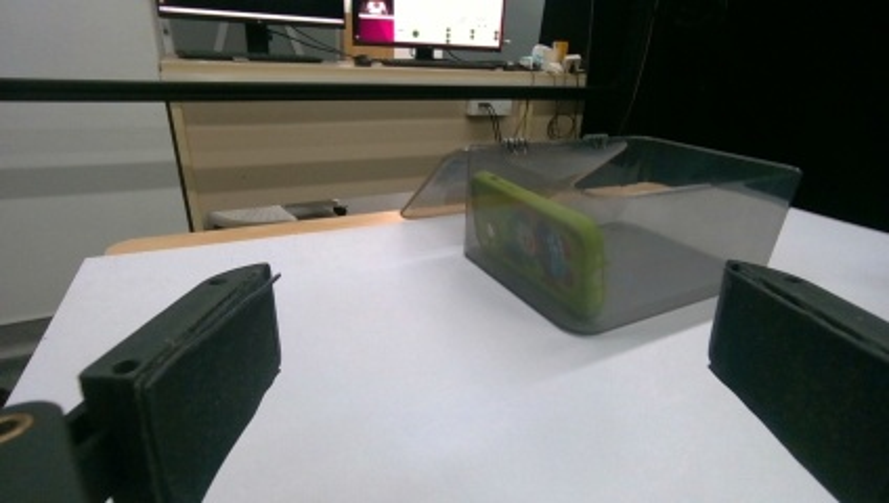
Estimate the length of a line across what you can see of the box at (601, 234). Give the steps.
Physical size: about 25.7 cm
Edges: (466, 234), (776, 234)
Size in the image = 776 - 466 = 310 px
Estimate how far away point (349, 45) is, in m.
1.76
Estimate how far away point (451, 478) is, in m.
0.20
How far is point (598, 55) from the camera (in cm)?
142.4
